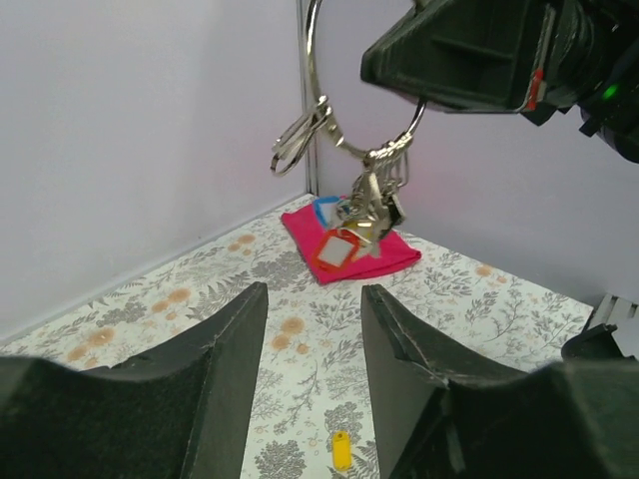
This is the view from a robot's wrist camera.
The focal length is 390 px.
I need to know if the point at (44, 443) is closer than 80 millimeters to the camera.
yep
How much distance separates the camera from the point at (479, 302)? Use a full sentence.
Relative to the camera, the point at (479, 302) sits at a depth of 694 millimeters.
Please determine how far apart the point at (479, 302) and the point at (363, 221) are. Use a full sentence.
The vector from the point at (479, 302) to the point at (363, 221) has a length of 595 millimeters.
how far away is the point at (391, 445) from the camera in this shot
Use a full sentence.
In this image, the depth of the point at (391, 445) is roughly 94 millimeters.
